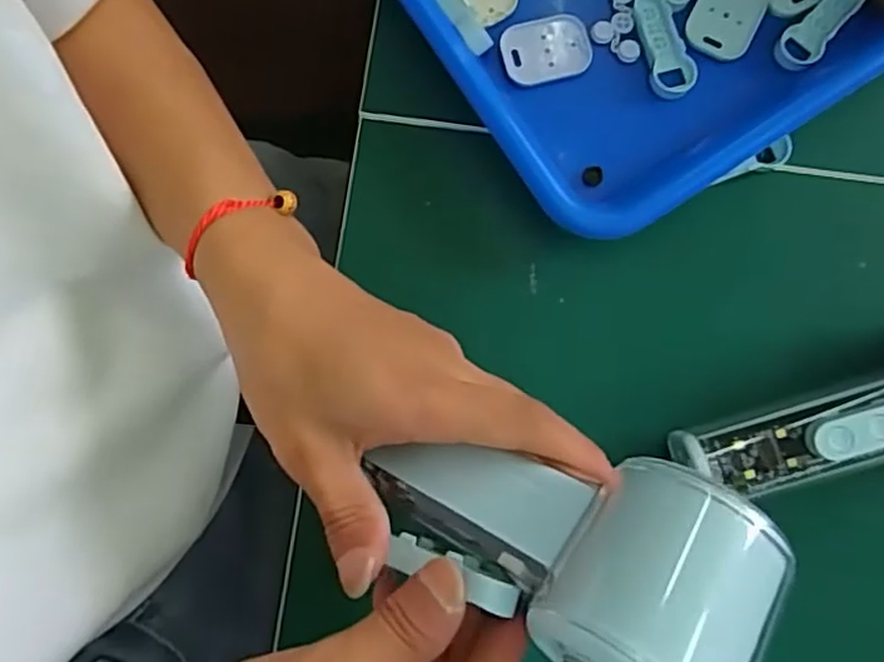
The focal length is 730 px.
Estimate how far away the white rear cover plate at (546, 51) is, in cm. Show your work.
Endpoints: (502, 62), (590, 40)
Physical size ≈ 4.2 cm
Apparent size = √((590 − 502)² + (62 − 40)²) = 91 px
Distance = focal length × physical size / apparent size = 730 × 4.2 / 91 = 33.7 cm
